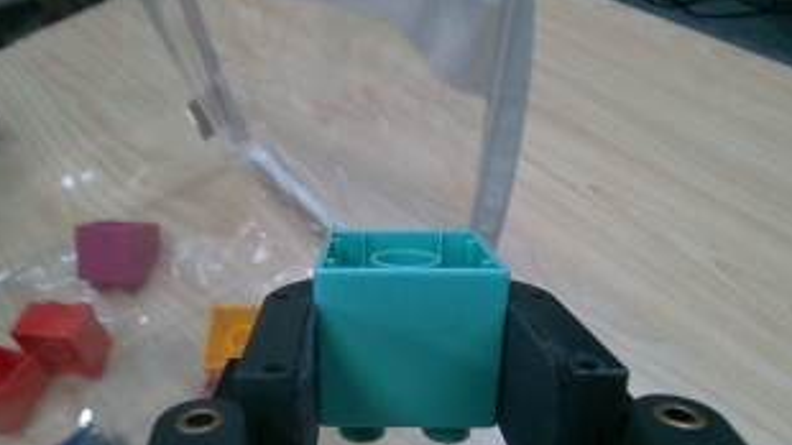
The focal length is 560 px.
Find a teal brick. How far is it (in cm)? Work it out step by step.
Pixel: (412, 328)
Opposite edges: (320, 331), (502, 331)
Apparent size = 502 - 320 = 182 px
Physical size: about 2.9 cm
Depth = focal length * physical size / apparent size = 560 * 2.9 / 182 = 8.9 cm
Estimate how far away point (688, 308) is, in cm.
26.7
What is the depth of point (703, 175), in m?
0.316
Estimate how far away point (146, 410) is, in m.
0.255
